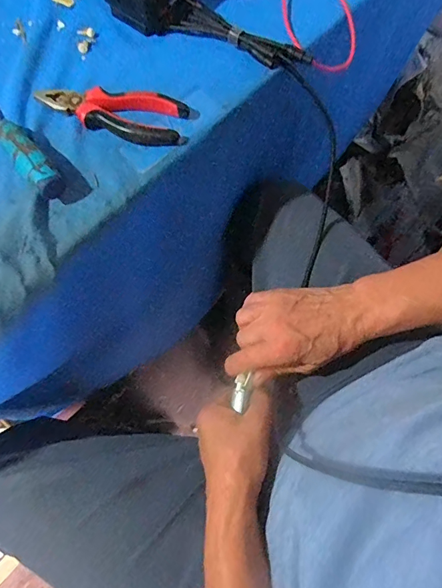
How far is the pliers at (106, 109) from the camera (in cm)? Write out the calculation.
Opposite edges: (33, 97), (199, 115)
Real span across the view ≈ 17.0 cm
Span in the image = sqrt((199 - 33)^2 + (115 - 97)^2) = 167 px
Focal length ≈ 420 px
Depth = focal length * real span / span in the image = 420 * 17.0 / 167 = 42.8 cm
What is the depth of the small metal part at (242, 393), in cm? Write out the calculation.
Opposite edges: (245, 373), (238, 414)
Real span across the view ≈ 4.0 cm
Span in the image = sqrt((245 - 238)^2 + (414 - 373)^2) = 42 px
Depth = focal length * real span / span in the image = 420 * 4.0 / 42 = 40.0 cm
